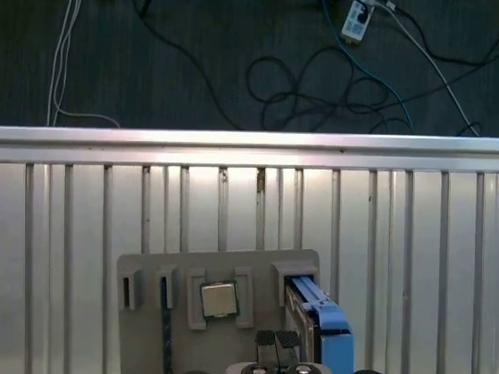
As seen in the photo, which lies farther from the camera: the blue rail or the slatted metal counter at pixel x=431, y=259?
That's the slatted metal counter.
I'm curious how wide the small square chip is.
That'd be about 1.3 inches.
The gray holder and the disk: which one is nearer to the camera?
The disk is the nearer one.
